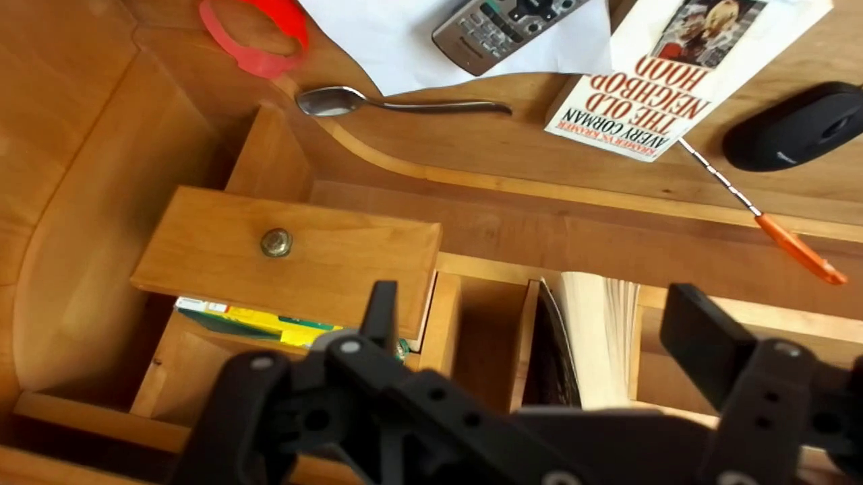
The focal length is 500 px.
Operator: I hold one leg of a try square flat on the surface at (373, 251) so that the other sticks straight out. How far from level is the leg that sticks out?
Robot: roughly 0°
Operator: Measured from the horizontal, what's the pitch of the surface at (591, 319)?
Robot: roughly 89°
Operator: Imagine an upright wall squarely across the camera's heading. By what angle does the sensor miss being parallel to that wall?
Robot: roughly 24°
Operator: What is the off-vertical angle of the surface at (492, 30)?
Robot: roughly 85°
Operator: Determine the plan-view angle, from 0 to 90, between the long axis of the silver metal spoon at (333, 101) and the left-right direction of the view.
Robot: roughly 5°
